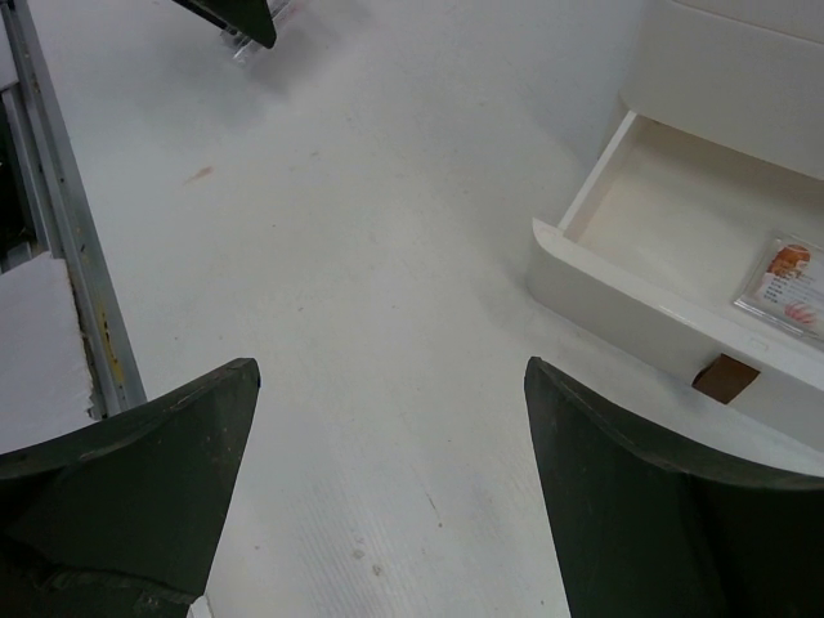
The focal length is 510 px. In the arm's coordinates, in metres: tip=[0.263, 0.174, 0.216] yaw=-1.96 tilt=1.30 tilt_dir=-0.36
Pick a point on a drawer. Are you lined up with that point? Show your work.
Drawer: pixel (648, 260)
Where the gripper would land if lowered straight down: (441, 462)
Gap right in the picture ≈ 0.151 m
Gap up in the picture ≈ 0.135 m
Picture right, in the arm's axes = (cos(yaw), sin(yaw)) = (cos(-1.96), sin(-1.96)) = (-0.379, -0.925)
Picture up, in the arm's axes = (-sin(yaw), cos(yaw)) = (0.925, -0.379)
Move = gap right × picture right + gap up × picture up = 0.151 × (-0.379, -0.925) + 0.135 × (0.925, -0.379) = (0.068, -0.191) m
Target = tip + move = (0.263, 0.174) + (0.068, -0.191) = (0.331, -0.017) m
Distance to move = √(0.068² + (-0.191)²) = 0.203 m
Lined up (within 0.02 m)? 0.203 ≥ 0.02, so no
